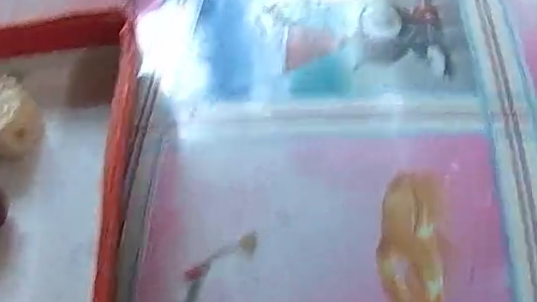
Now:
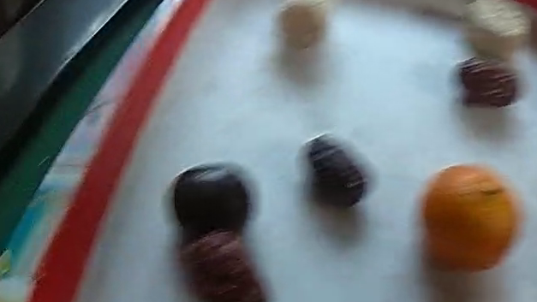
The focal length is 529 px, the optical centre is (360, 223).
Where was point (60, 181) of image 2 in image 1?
out of view
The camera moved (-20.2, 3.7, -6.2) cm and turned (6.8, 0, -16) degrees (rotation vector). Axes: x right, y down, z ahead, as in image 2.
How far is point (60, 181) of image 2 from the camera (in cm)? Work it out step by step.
In image 1: out of view, so can't triangulate
Estimated depth ≈ 18.4 cm
